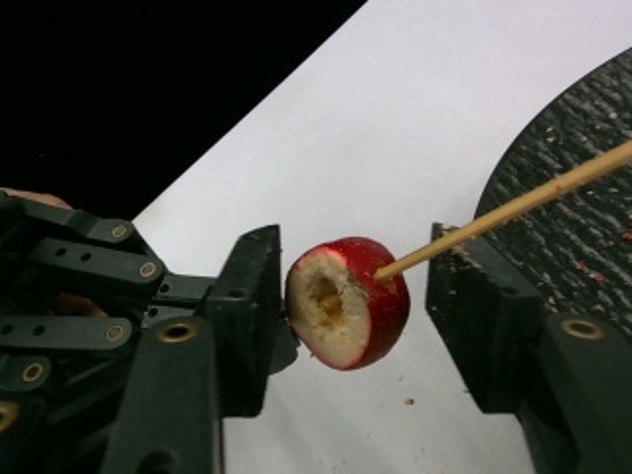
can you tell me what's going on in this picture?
a piece of red-skinned fruit with a hollowed-out middle is poked by a wooden stick between two dark gripper jaws, above a white surface.

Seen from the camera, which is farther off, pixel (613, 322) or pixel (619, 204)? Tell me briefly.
Comparing pixel (619, 204) and pixel (613, 322), the more distant object is pixel (619, 204).

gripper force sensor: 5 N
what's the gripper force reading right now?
it's 5 N

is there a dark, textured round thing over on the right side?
yes, there's a dark round surface with a rough texture on the right.

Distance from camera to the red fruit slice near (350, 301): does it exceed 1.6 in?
yes

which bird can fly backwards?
the hummingbird

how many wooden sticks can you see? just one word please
one

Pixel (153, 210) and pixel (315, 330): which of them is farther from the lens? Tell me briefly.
Seen from the camera, of pixel (153, 210) and pixel (315, 330) the further one is pixel (153, 210).

